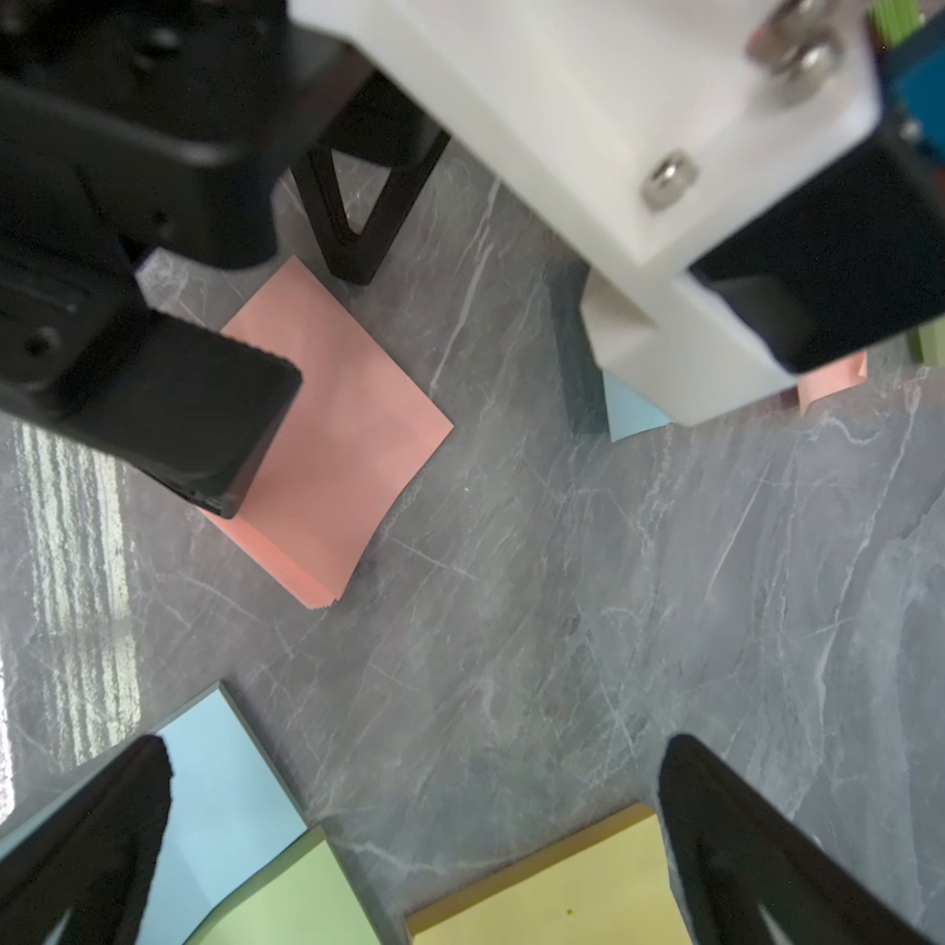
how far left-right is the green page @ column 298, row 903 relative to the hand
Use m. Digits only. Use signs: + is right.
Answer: -0.037
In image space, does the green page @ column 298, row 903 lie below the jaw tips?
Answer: yes
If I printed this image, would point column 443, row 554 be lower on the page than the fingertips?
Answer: no
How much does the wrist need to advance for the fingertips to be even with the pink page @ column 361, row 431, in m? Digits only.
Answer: 0.108
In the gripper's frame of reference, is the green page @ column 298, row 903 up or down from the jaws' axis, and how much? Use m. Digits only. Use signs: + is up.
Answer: -0.101
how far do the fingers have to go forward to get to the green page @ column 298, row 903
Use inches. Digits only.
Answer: 1.1
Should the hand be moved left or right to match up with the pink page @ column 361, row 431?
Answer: left
